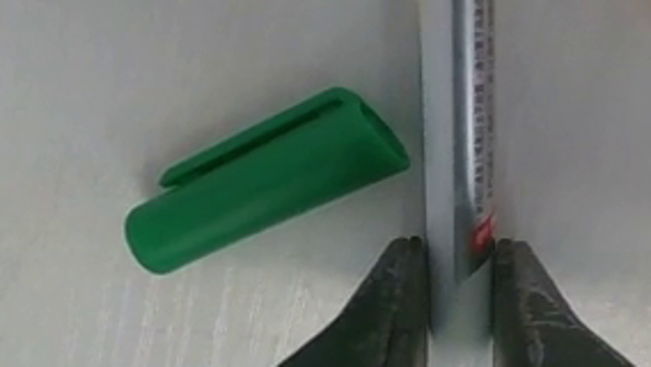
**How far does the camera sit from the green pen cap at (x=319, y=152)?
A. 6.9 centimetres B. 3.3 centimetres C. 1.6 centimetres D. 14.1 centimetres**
D

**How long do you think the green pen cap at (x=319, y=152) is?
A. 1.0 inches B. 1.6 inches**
B

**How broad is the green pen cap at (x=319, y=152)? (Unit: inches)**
0.6 inches

